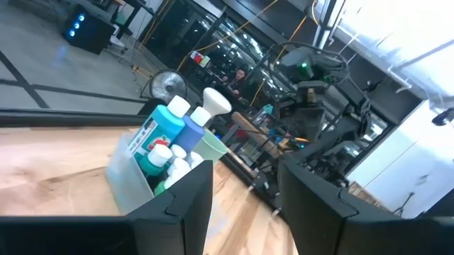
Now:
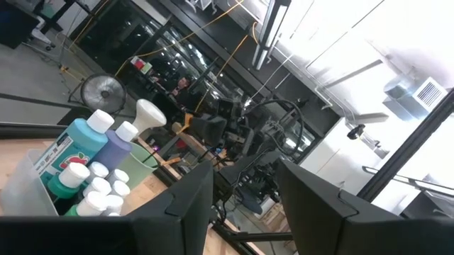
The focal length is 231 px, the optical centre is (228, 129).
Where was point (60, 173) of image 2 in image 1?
[148, 154]
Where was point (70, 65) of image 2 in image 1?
[140, 64]
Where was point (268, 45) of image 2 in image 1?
[330, 25]
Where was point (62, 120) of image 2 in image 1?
[140, 112]
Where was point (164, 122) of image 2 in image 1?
[229, 109]
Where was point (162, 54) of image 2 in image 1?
[218, 46]
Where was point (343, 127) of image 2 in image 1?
[427, 111]
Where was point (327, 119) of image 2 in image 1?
[404, 103]
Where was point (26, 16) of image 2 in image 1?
[106, 25]
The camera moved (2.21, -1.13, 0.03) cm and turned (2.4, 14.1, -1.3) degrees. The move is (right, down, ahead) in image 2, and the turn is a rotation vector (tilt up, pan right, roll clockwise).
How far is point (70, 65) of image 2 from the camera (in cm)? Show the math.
Same point in image 1: (140, 64)
Lens distortion: small
Without the rotation = (140, 64) rotated by (-2.4, -14.1, 1.3) degrees = (70, 63)
Parallax in y = 63 - 65 = -2 px, too small to triangulate
Estimated depth: about 390.1 cm
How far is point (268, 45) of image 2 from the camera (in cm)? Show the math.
Same point in image 1: (330, 25)
Lens distortion: small
Without the rotation = (330, 25) rotated by (-2.4, -14.1, 1.3) degrees = (268, 45)
Parallax in x = 268 - 268 = 0 px, too small to triangulate
Estimated depth: about 332.5 cm
